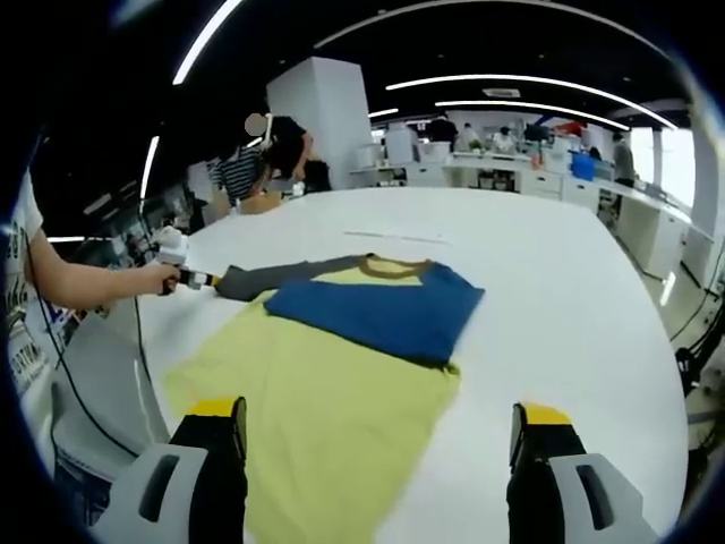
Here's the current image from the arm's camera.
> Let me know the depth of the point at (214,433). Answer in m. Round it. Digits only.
0.06
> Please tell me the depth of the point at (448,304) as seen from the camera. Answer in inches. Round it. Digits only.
12
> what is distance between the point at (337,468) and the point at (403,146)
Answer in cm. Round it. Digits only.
267
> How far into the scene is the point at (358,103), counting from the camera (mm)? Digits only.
2701
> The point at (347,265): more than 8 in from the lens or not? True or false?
True.
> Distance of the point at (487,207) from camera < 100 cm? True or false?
True.
